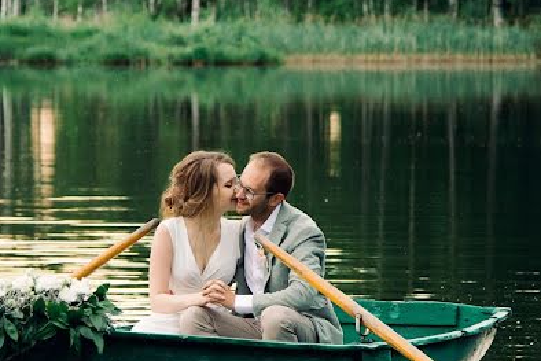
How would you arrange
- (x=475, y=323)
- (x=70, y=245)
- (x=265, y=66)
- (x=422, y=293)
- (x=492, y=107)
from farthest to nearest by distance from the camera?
(x=265, y=66), (x=492, y=107), (x=70, y=245), (x=422, y=293), (x=475, y=323)

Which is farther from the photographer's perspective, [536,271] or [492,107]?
[492,107]

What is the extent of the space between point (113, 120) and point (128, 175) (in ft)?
40.6

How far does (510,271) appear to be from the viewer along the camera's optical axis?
1709cm

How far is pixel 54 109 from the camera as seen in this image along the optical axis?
43917 mm

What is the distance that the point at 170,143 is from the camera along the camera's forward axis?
32750mm

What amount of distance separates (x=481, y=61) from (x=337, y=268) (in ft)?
168

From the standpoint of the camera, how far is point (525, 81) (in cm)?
5569

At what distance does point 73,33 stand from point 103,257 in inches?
2574

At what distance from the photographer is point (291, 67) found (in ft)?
228

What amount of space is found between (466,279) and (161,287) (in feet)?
23.0

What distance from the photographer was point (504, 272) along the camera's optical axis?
55.8ft

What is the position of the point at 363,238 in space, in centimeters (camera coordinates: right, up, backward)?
(99, -62, -1958)

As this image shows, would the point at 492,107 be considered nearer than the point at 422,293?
No

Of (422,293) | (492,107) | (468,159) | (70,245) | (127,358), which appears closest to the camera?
(127,358)

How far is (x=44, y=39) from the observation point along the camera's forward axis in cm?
7551

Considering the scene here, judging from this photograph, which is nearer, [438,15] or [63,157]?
[63,157]

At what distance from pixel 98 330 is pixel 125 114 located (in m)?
33.0

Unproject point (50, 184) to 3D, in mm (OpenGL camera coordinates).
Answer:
(-3128, -58, -26054)

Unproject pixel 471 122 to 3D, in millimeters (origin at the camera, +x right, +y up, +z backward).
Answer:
(4127, 1180, -37796)

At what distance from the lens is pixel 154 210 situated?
74.6ft

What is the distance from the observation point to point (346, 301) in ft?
33.5

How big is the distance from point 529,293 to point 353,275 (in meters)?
1.74
